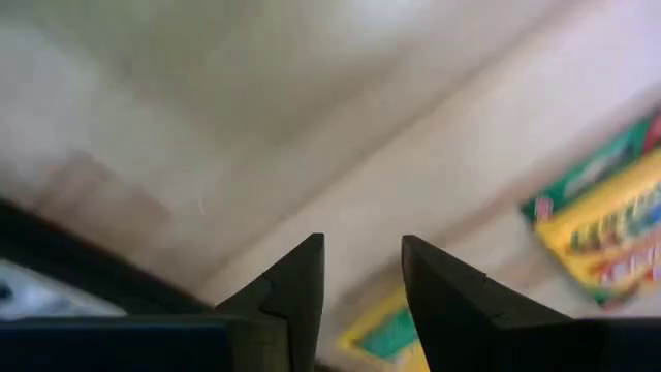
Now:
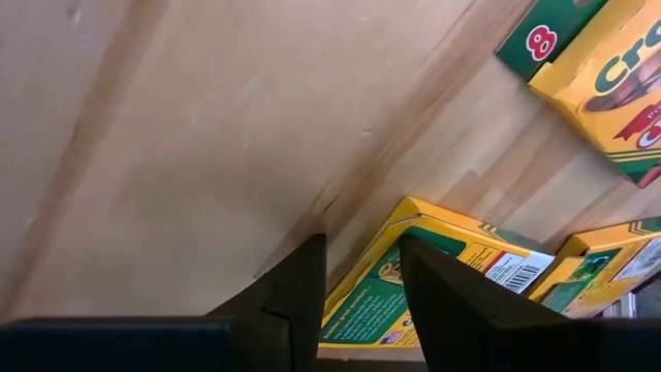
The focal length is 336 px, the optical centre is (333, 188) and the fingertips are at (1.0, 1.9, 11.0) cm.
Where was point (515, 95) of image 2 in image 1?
[523, 233]
